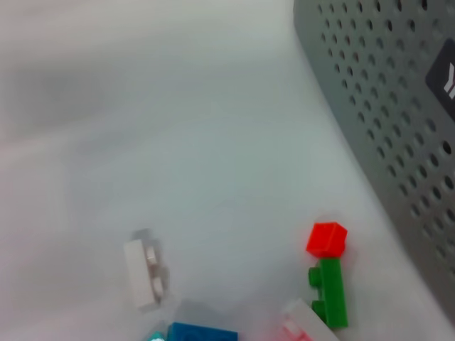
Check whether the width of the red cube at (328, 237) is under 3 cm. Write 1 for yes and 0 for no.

1

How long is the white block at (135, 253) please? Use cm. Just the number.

3.3

